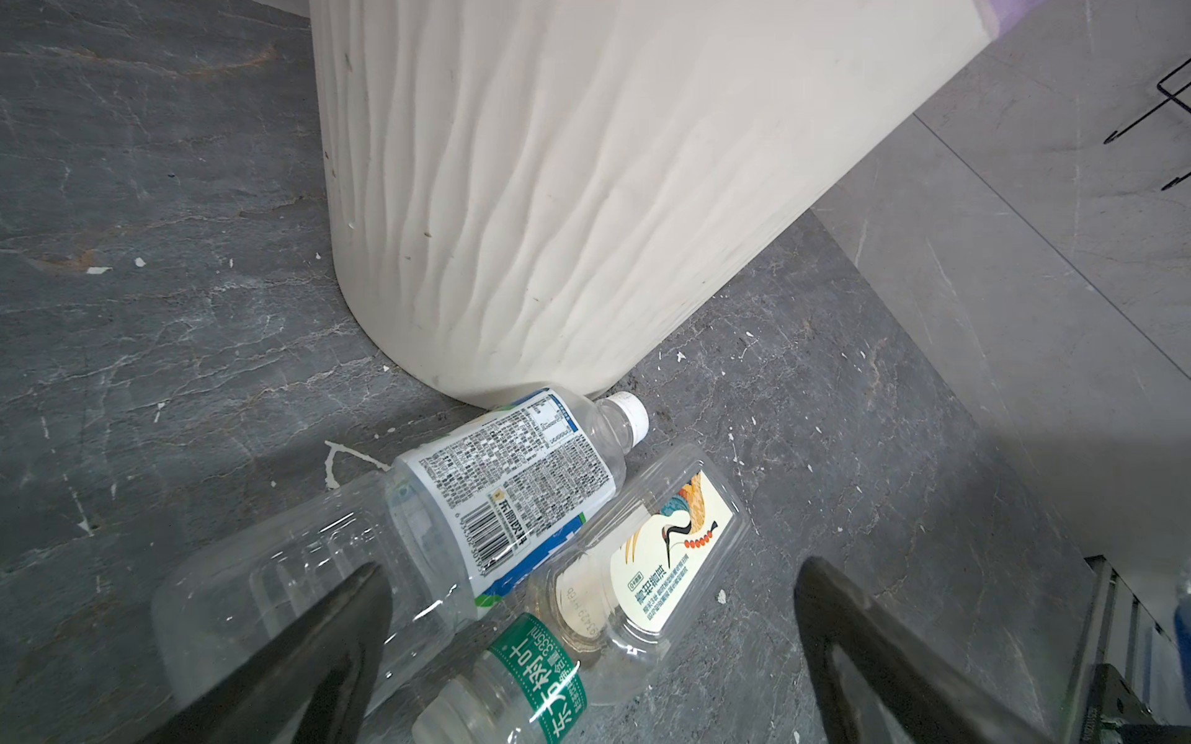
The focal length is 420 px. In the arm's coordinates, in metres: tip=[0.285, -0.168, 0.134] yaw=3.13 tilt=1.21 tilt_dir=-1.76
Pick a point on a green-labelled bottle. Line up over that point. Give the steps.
Green-labelled bottle: pixel (535, 676)
Going straight down, the gripper lands at: (492, 648)
Offset right in the picture ≈ 0.014 m
Offset up in the picture ≈ -0.009 m
Picture right, in the arm's axes = (cos(yaw), sin(yaw)) = (cos(3.13), sin(3.13)) = (-1.000, 0.012)
Picture up, in the arm's axes = (-sin(yaw), cos(yaw)) = (-0.012, -1.000)
Move = offset right × picture right + offset up × picture up = 0.014 × (-1.000, 0.012) + (-0.009) × (-0.012, -1.000) = (-0.014, 0.009) m
Target = tip + move = (0.285, -0.168) + (-0.014, 0.009) = (0.271, -0.159) m
Length of the move = √((-0.014)² + 0.009²) = 0.017 m
Lined up before the move (within 0.02 m)? 0.017 < 0.02, so yes
